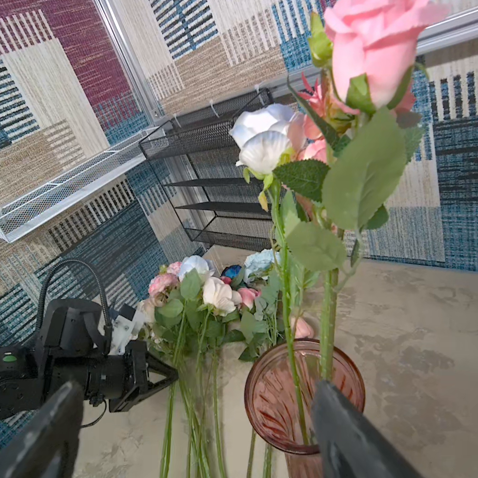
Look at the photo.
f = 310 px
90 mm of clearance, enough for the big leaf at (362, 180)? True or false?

True

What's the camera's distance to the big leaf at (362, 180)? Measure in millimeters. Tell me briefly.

Looks like 204 mm.

